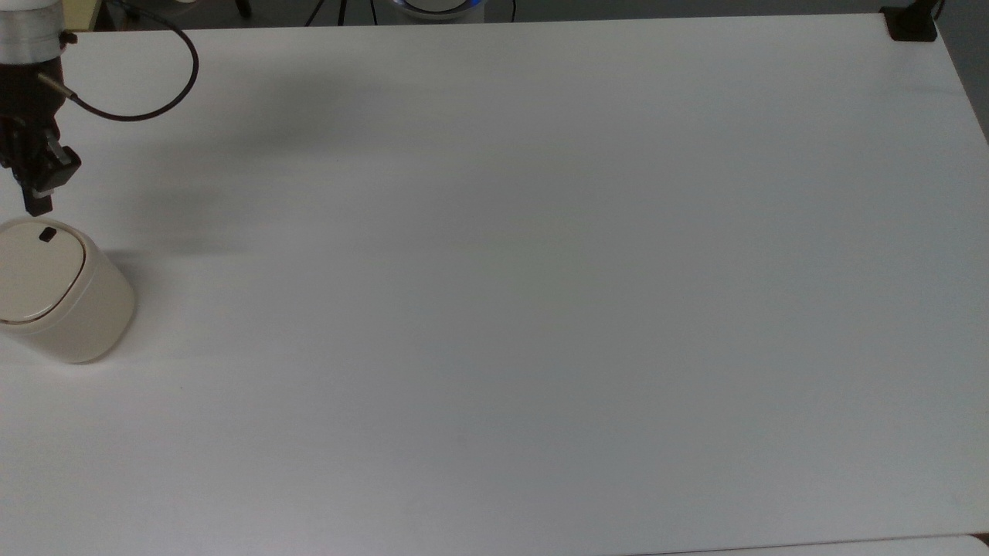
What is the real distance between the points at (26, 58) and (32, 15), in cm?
3.8
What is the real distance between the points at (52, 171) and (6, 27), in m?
0.14
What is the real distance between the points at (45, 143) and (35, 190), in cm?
7.7
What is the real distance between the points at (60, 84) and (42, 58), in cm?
4.3
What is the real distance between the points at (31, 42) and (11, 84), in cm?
4.6
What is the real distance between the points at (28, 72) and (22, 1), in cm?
6.5
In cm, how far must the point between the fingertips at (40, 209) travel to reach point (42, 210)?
1.8
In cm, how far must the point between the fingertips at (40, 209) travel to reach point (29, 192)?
3.3
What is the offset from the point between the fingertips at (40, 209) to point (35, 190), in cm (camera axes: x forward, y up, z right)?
-2.8, 1.7, 1.4
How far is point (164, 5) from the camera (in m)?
0.59
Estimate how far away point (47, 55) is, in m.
0.60
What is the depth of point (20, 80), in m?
0.60
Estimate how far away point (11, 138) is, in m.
0.65
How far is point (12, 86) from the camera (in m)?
0.60
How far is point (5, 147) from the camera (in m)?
0.67
